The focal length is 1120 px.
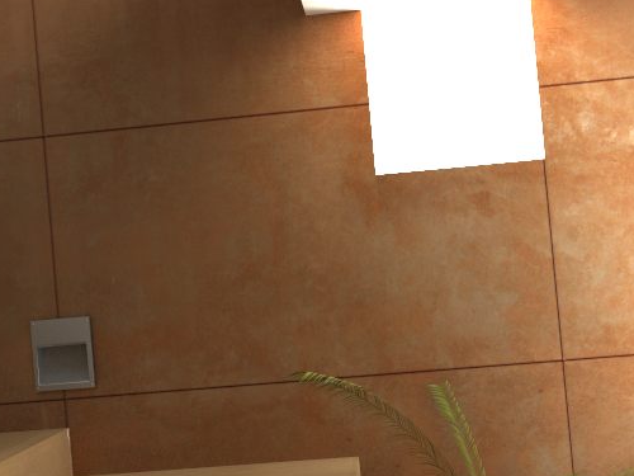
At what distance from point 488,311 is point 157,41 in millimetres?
1550

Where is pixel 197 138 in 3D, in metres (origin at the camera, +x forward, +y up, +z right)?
(4.10, 0.36, -0.44)

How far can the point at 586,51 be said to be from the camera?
13.2 ft

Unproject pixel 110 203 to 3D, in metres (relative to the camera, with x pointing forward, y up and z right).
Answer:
(4.11, 0.13, -0.76)

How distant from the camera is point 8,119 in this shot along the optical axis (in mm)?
4141

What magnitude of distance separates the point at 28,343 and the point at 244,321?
81 cm

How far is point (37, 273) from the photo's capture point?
4.12 m

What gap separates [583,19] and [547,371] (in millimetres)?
1251

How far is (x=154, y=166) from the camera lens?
4.10 m

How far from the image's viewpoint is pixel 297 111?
408 cm

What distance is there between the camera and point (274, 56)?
409 cm

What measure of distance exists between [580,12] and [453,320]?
118 cm

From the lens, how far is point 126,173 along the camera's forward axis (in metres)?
4.11

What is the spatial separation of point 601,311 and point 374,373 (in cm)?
83

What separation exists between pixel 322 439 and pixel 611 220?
129cm

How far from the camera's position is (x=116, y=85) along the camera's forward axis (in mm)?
4123

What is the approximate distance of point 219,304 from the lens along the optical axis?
13.4ft

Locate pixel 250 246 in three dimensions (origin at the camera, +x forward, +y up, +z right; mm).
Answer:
(4075, -32, -242)
